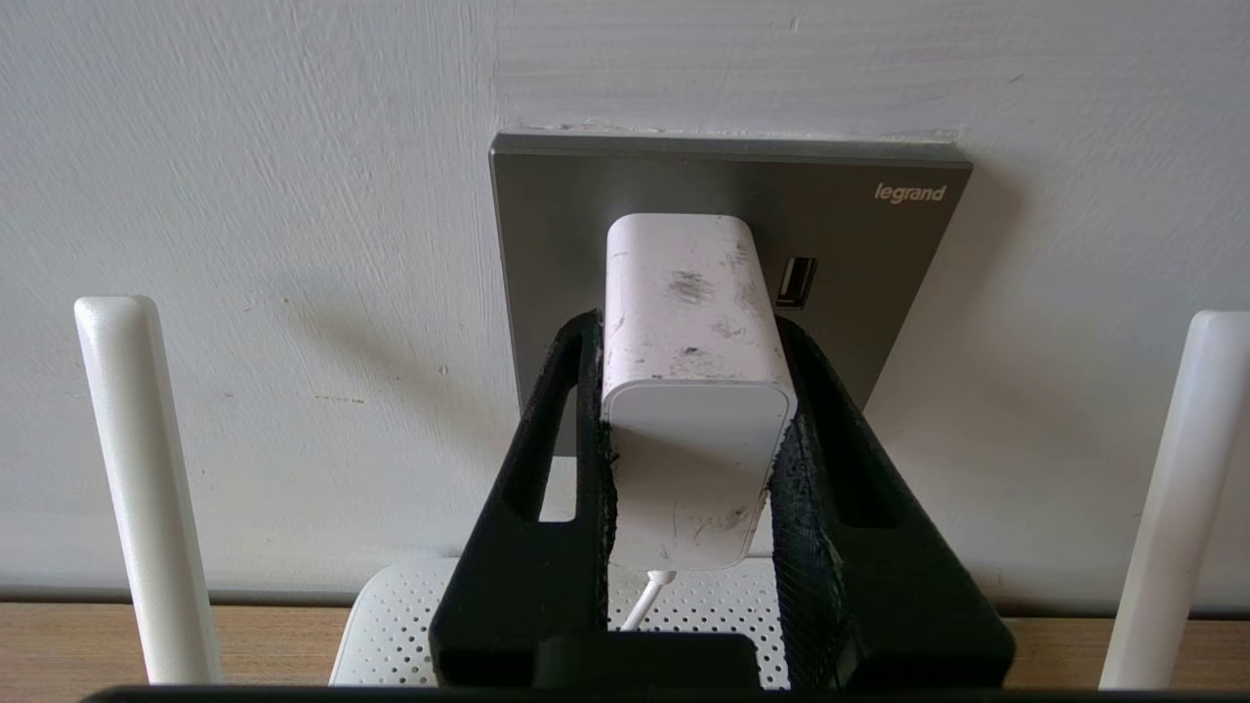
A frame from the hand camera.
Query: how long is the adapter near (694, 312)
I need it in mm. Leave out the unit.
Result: 71
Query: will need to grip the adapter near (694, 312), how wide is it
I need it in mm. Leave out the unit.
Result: 29
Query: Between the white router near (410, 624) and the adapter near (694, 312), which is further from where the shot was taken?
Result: white router
